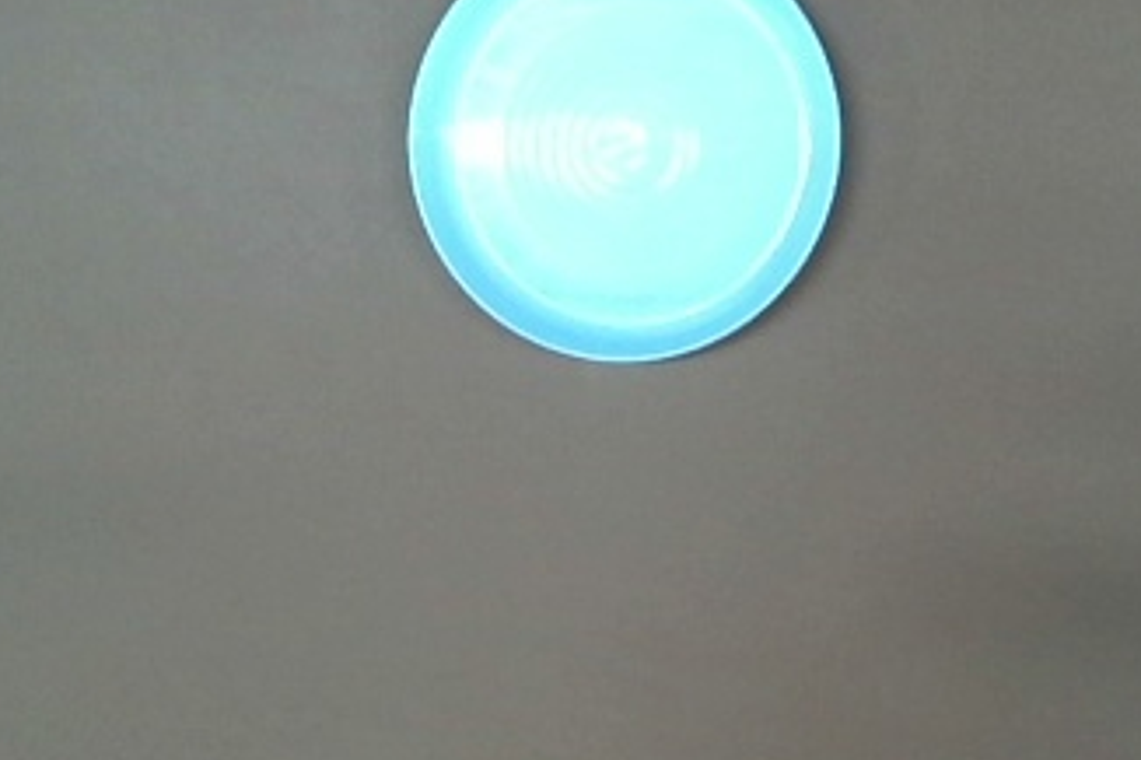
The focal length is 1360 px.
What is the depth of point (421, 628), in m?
0.631
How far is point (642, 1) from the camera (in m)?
0.577
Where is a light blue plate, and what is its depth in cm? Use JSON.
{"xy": [628, 110], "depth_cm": 58.4}
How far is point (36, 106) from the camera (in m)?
0.619
